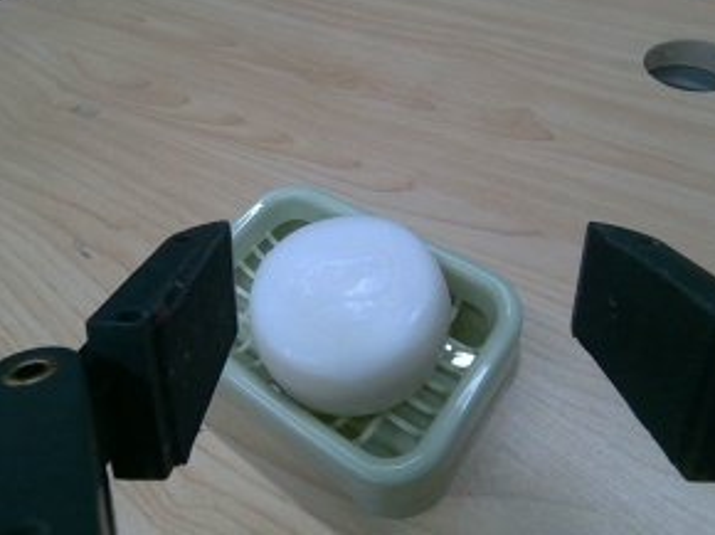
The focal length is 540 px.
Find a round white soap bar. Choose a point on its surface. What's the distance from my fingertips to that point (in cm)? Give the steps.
Where the fingertips would meet: pixel (403, 270), depth ≈ 11.2 cm
Round white soap bar: pixel (348, 294), depth ≈ 16.9 cm
Forward = object depth - fingertip depth = 16.9 - 11.2 = 5.7 cm
Right of the fingertips ≈ -1.3 cm
Down from the fingertips ≈ 1.1 cm
Distance = √(forward² + right² + down²) = √(5.7² + (-1.3)² + 1.1²) = 5.9 cm
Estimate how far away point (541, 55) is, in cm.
31.9
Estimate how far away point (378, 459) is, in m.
0.156
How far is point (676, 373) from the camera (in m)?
0.075
